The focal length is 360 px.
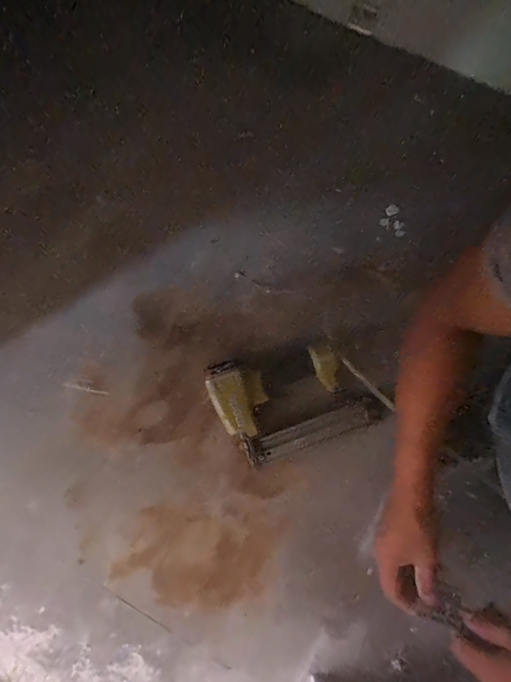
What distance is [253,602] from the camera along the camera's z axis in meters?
0.512

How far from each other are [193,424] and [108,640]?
0.308 m

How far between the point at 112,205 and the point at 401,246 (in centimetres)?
41.7

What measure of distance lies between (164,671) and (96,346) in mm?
468

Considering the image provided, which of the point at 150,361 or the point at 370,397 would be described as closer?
the point at 370,397

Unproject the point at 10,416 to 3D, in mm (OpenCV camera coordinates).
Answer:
(-387, 118, 563)

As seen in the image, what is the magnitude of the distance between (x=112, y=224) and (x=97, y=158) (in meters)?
0.092

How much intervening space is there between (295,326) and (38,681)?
23.75 inches

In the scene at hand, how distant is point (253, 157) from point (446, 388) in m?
0.381

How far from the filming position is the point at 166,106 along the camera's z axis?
44.8 centimetres

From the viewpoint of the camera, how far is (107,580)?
50.8 centimetres

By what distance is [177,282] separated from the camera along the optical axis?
0.599 m

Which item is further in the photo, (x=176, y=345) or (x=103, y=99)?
(x=176, y=345)

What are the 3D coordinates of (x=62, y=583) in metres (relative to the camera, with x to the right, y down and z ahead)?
(-0.272, 0.342, 0.503)

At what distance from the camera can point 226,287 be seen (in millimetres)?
605

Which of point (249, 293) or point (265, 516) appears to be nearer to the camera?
point (265, 516)

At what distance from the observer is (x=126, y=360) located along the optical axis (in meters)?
0.573

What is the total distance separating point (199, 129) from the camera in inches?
18.29

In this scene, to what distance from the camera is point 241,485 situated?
54.8 cm

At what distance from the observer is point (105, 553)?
0.515 meters

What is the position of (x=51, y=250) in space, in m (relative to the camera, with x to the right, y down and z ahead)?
(-0.317, -0.140, 0.554)

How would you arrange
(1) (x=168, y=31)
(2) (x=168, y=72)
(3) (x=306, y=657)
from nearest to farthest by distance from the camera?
(1) (x=168, y=31) → (2) (x=168, y=72) → (3) (x=306, y=657)

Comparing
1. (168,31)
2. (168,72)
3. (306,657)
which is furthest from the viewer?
(306,657)
